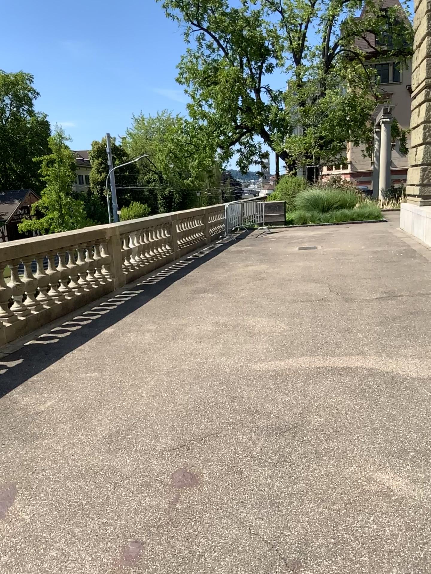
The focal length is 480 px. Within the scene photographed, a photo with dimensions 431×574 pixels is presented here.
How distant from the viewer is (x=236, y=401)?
344 centimetres

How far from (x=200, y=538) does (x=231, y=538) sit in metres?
0.14

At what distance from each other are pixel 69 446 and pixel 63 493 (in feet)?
1.66

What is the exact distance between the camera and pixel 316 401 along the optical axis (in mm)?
3309

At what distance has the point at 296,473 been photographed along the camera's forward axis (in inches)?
99.0

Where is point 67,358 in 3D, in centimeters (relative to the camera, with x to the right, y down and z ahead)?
(-148, 79, 481)

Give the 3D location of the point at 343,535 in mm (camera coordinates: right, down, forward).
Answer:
(549, 1087, 2033)

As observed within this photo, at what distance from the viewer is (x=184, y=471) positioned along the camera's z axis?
263 centimetres

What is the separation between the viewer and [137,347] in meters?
4.92

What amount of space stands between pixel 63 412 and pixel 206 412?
1.07 m

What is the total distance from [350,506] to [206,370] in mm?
2048

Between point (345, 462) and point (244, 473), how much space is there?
55cm

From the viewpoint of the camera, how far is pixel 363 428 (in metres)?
2.89

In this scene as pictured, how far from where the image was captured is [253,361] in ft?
13.7

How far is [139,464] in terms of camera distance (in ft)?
8.95

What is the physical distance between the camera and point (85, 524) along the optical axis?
225 cm

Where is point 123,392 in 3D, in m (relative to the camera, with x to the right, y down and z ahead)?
(-0.73, 0.89, 3.80)
